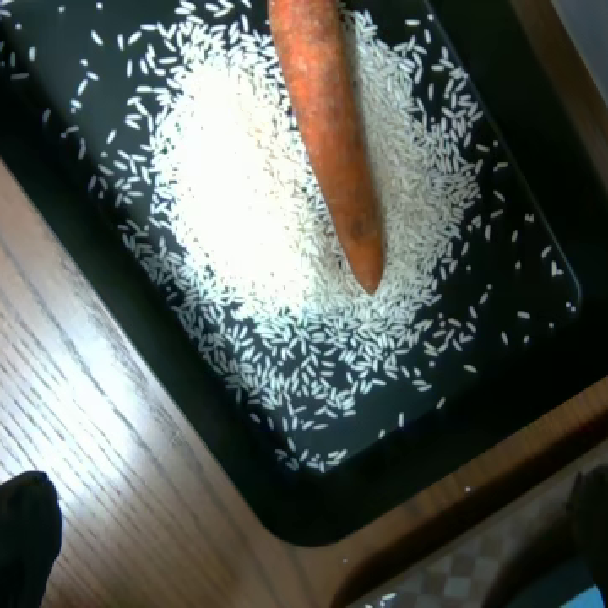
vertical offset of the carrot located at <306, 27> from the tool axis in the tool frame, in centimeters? 7.5 cm up
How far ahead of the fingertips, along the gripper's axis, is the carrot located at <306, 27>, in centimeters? Around 15.8 cm
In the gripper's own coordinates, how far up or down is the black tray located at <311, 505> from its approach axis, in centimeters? 12.2 cm down
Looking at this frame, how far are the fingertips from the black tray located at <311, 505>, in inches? Around 6.6 in
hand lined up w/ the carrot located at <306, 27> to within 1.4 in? Nope
